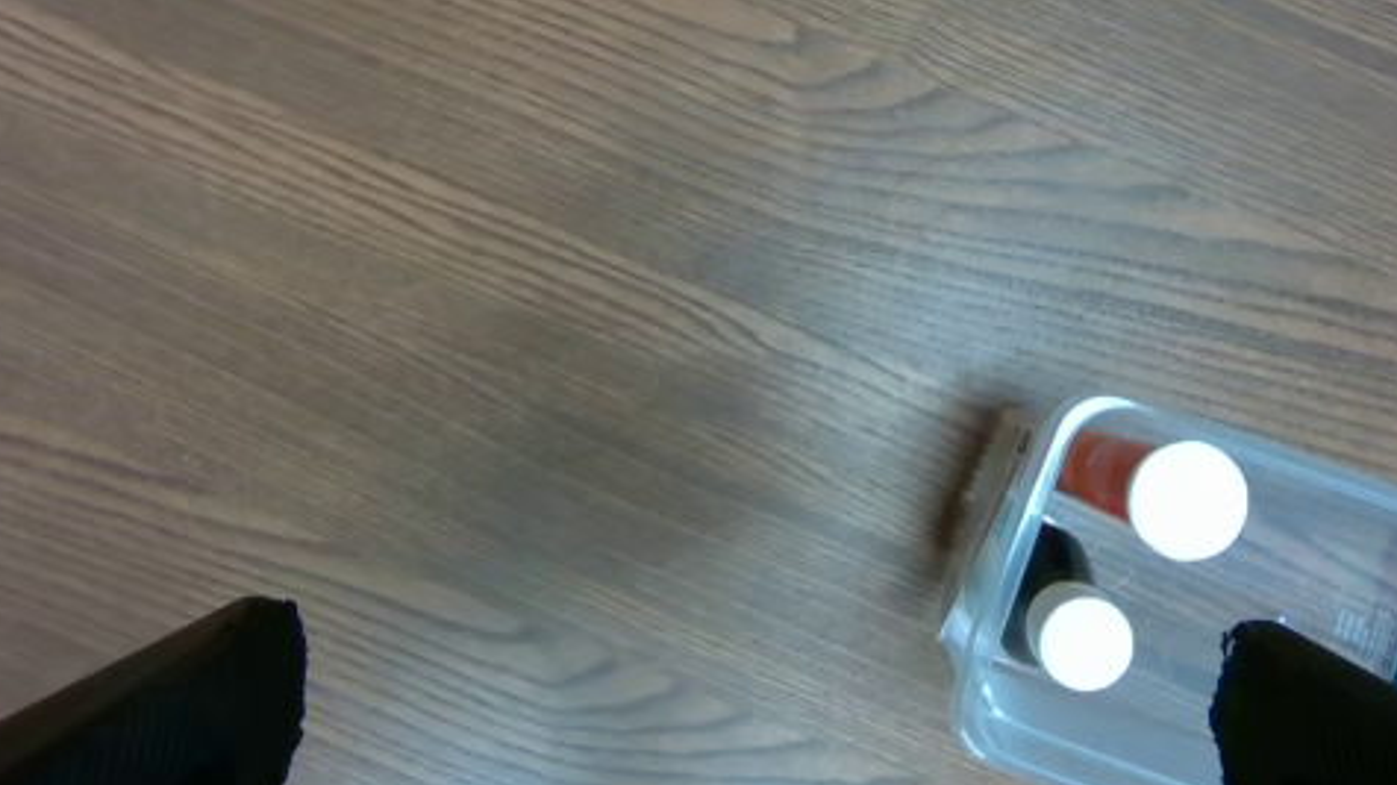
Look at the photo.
Give me the width of the white cap located at 1186,495, please. [cm] -> about 3.5 centimetres
Camera-to-container located at 1330,554 range? [cm] -> about 41.8 centimetres
Distance of the white cap located at 1186,495 from the lens? [cm] -> about 27.7 centimetres
